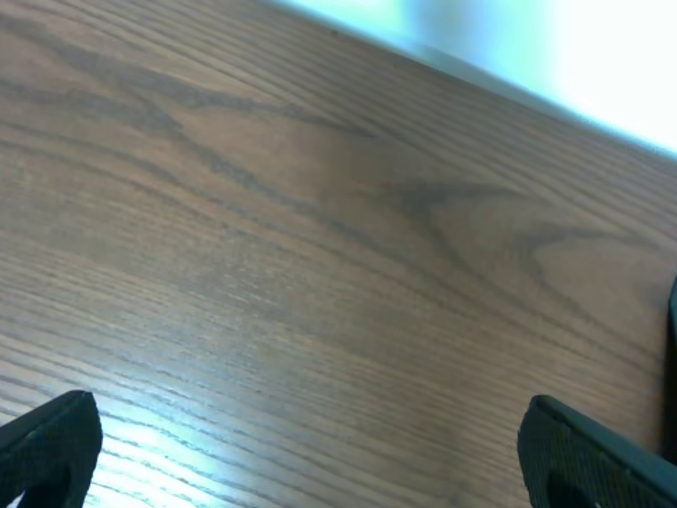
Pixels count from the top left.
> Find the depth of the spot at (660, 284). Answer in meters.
0.353 meters
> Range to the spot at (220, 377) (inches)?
11.7 inches
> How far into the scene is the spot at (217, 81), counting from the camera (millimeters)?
315 millimeters
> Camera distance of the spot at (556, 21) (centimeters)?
36.0 centimeters
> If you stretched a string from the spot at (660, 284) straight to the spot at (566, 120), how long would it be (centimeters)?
14.0 centimeters
